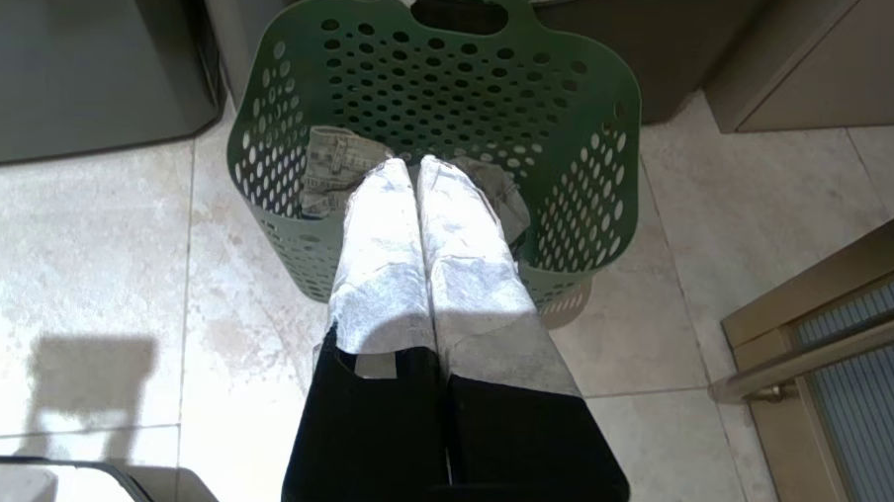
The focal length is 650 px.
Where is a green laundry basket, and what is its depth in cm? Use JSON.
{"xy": [519, 96], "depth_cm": 75.4}
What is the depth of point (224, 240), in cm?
89.1
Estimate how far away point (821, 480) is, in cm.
68.5
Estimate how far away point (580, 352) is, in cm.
83.0
